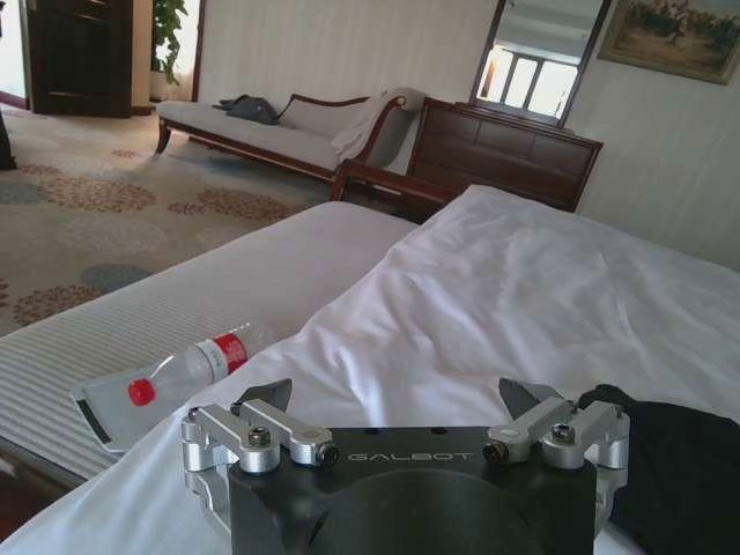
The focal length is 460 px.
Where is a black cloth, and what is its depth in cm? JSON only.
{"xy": [676, 505], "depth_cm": 37.5}
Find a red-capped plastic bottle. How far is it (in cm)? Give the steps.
Location: (204, 363)
Opposite edges: (136, 405), (261, 326)
Apparent size = sqrt((261 - 136)^2 + (405 - 326)^2) = 148 px
Physical size: about 20.2 cm
Distance from the camera = focal length * physical size / apparent size = 460 * 20.2 / 148 = 62.8 cm
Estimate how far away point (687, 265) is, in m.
1.283
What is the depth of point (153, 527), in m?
0.249
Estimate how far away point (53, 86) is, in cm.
357.1
